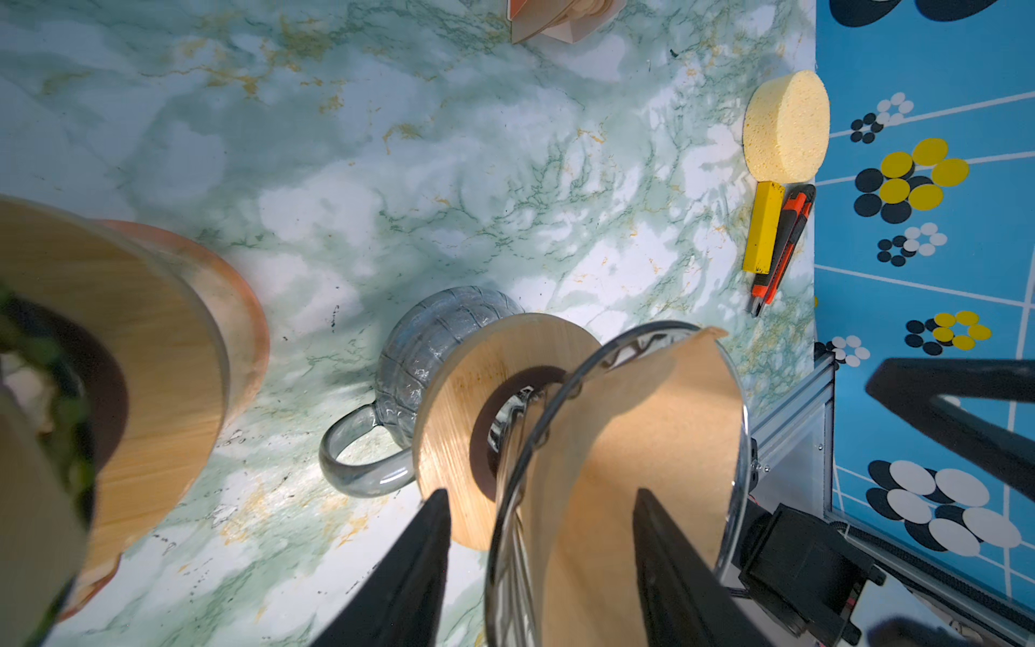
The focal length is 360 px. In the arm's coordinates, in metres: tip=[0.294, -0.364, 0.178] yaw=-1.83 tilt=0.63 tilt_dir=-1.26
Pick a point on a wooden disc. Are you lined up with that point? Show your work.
Wooden disc: pixel (140, 364)
Where the gripper would land if lowered straight down: (461, 420)
Gap right in the image ≈ -0.086 m
Gap up in the image ≈ 0.033 m
Image right, in the arm's axes = (cos(yaw), sin(yaw)) = (cos(-1.83), sin(-1.83)) = (-0.256, -0.967)
Image up, in the arm's axes = (-sin(yaw), cos(yaw)) = (0.967, -0.256)
Move = gap right · image right + gap up · image up = -0.086 · (-0.256, -0.967) + 0.033 · (0.967, -0.256) = (0.054, 0.075) m
Goal = tip + move = (0.294, -0.364) + (0.054, 0.075) = (0.348, -0.289) m
Length of the move = √(0.054² + 0.075²) = 0.092 m
Lined up (within 0.02 m)? 0.092 ≥ 0.02, so no
